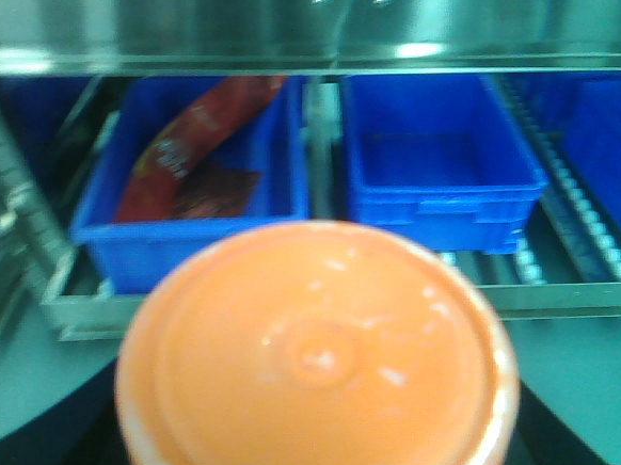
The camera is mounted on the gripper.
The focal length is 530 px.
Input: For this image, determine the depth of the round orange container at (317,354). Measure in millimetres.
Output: ~88 mm
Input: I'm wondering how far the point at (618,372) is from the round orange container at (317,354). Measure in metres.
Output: ~1.065 m
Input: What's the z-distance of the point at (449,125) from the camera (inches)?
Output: ~51.7 in
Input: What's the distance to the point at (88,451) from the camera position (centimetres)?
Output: ~8.6 cm
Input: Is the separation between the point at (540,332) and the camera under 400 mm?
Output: no
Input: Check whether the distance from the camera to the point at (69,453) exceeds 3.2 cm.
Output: yes
